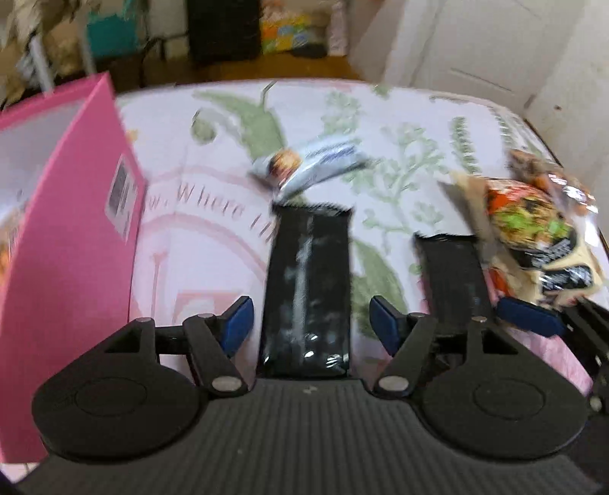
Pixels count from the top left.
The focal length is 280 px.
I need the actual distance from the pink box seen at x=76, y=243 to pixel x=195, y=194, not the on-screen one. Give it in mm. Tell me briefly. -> Best guess: 118 millimeters.
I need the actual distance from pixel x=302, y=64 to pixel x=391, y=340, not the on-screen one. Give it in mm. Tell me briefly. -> Best guess: 1469 millimeters.
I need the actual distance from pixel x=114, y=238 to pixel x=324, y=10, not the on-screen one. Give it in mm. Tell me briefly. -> Best guess: 1639 millimeters.
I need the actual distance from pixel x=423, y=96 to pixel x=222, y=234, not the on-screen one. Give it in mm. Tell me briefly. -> Best guess: 342 millimeters.
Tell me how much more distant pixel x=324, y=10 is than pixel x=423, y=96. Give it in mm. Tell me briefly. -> My estimate is 848 millimeters.
